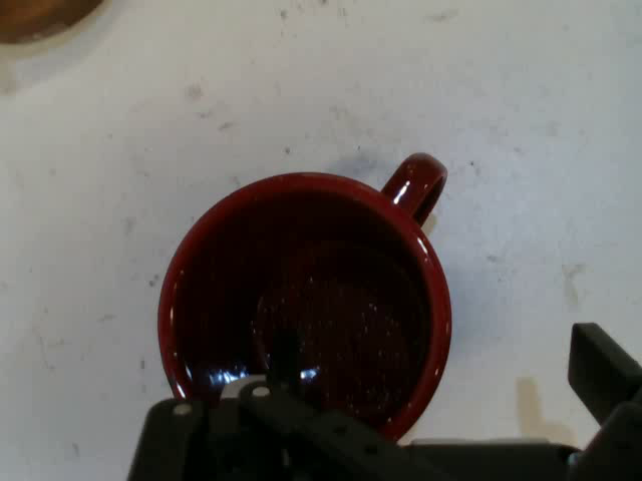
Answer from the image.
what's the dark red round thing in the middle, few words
a mug
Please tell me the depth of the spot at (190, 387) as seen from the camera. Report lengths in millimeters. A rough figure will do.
Around 209 millimetres.
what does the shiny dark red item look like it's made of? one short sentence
It looks like glazed ceramic.
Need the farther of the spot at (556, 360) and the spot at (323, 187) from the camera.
The spot at (556, 360).
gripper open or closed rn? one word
Open
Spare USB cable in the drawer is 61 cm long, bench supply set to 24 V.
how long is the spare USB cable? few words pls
61 cm
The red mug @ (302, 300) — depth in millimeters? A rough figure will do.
Around 288 millimetres.
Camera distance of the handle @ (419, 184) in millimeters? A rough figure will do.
Around 236 millimetres.
